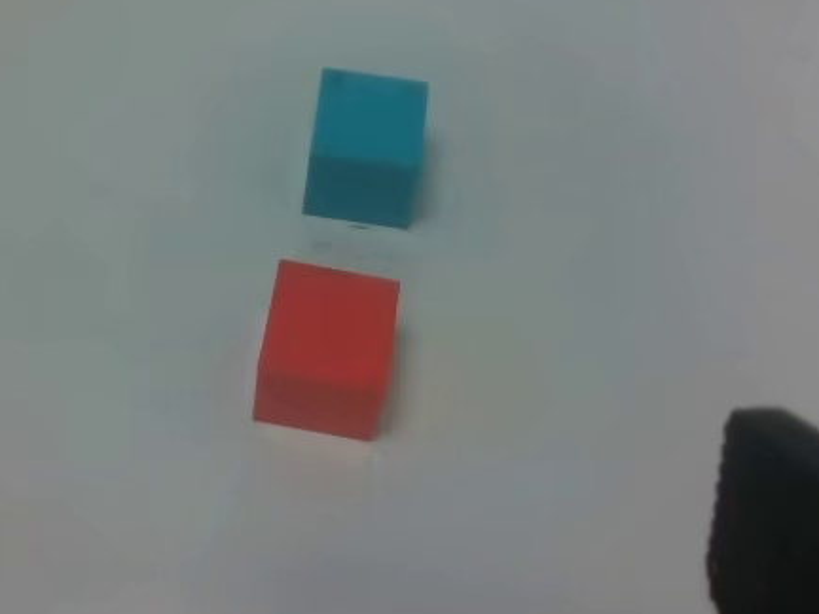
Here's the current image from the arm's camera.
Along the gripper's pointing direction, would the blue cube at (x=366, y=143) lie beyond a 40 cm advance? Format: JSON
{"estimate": false}
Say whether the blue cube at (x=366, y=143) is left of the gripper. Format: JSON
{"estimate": false}
